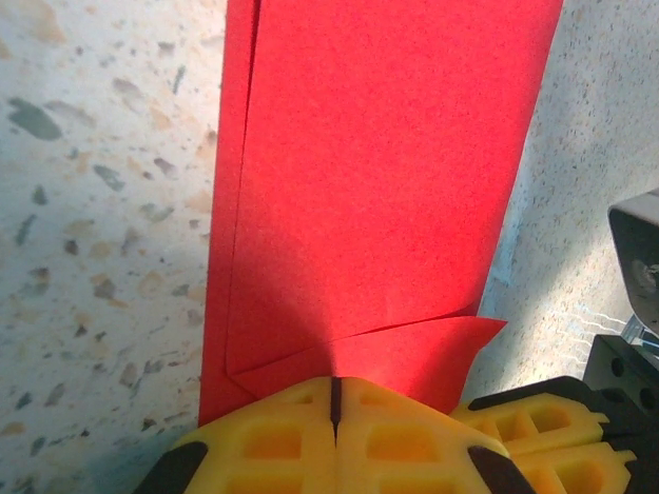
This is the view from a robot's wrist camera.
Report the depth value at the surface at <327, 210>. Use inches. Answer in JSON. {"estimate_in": 3.1}
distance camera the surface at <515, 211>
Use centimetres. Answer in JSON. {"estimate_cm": 14.4}
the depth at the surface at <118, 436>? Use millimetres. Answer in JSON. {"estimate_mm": 61}
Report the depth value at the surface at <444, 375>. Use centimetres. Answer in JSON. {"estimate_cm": 13.4}
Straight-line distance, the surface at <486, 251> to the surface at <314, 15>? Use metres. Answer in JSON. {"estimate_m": 0.094}
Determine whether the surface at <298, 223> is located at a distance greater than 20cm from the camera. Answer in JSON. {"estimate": false}
